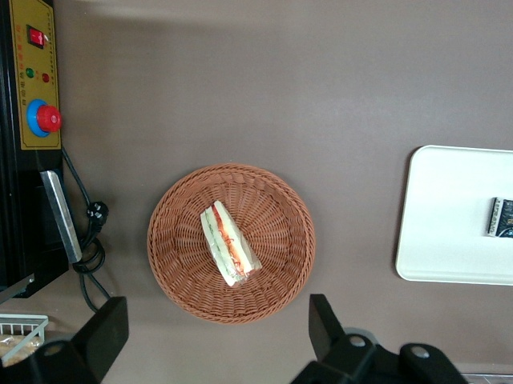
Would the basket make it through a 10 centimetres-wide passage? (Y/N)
N
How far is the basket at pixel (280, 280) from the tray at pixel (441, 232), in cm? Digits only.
32.7
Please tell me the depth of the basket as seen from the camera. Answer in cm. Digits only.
58.8
